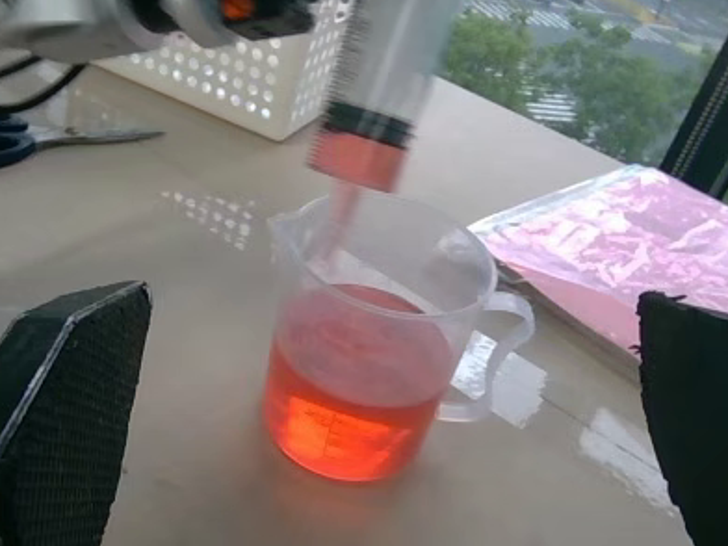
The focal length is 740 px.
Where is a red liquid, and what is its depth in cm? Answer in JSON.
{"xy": [359, 377], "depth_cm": 29.9}
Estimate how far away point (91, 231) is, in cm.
43.7
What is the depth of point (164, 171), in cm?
50.6
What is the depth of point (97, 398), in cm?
8.2
